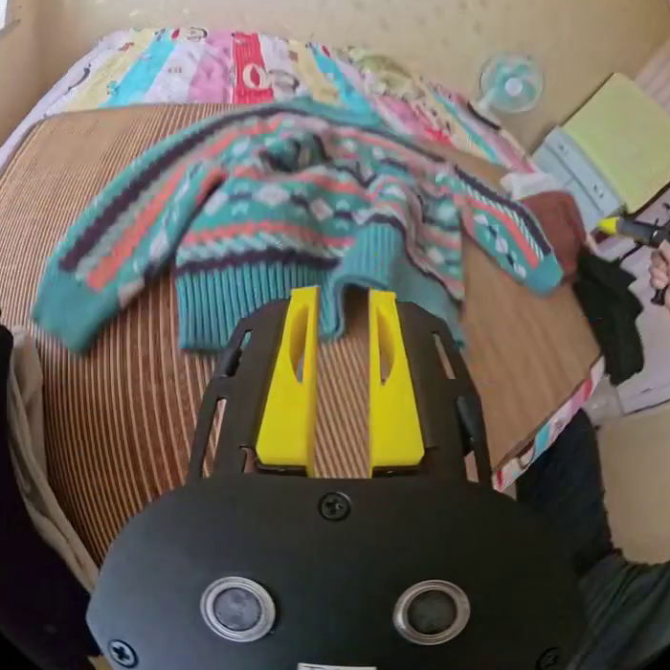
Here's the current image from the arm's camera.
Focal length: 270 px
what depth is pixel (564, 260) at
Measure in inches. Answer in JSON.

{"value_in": 26.9}

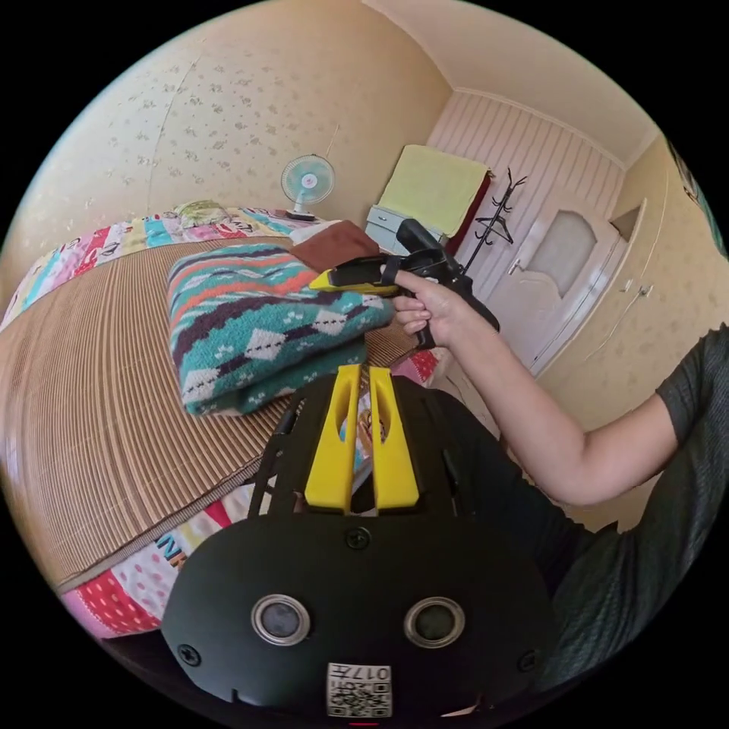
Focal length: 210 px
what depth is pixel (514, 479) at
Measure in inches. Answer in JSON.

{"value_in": 10.7}

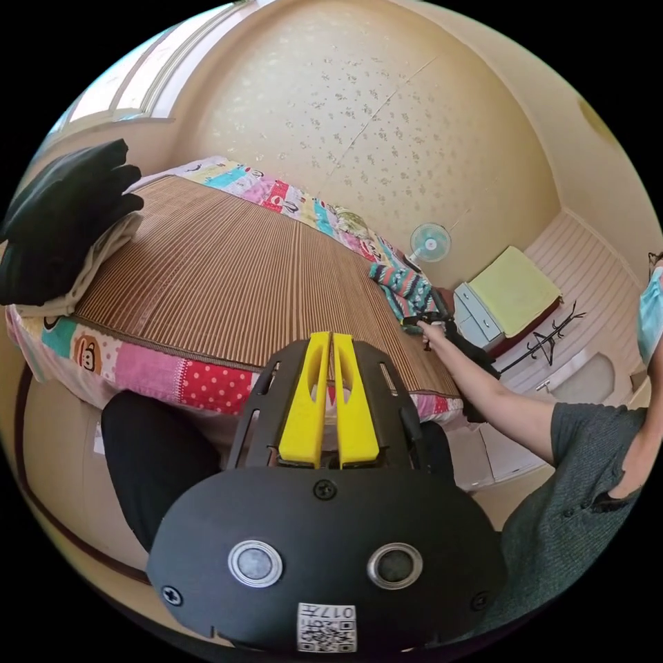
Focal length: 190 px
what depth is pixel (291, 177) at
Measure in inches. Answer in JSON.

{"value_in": 55.0}

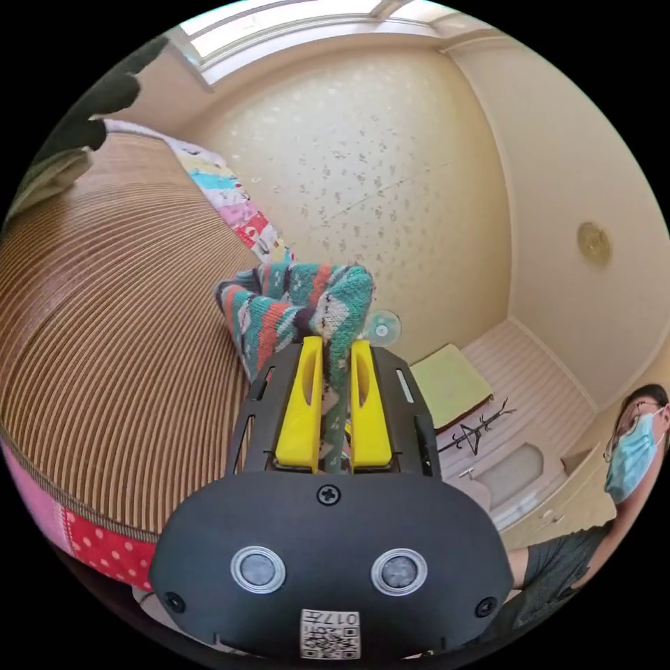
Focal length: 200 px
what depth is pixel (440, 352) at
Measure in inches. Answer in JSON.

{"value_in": 114.0}

